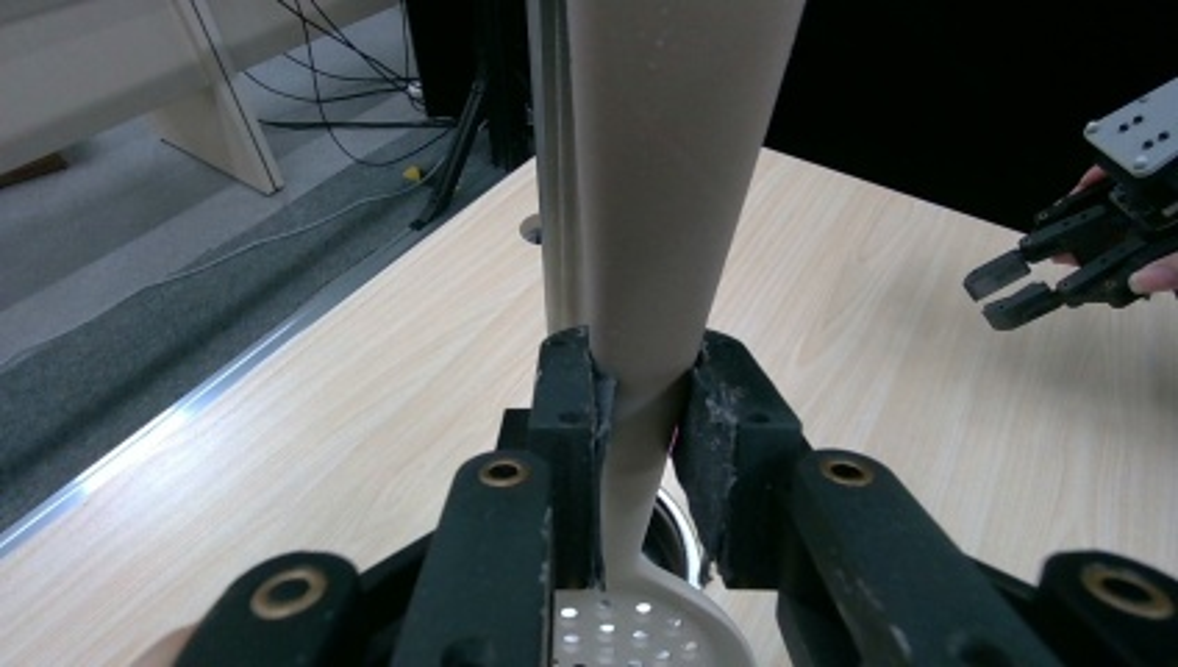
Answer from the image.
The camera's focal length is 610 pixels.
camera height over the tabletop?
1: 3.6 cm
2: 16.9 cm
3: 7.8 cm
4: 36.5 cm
4
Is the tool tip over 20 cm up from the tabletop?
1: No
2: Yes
2
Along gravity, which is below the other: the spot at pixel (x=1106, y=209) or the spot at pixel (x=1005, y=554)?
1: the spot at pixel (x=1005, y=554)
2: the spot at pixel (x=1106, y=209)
1
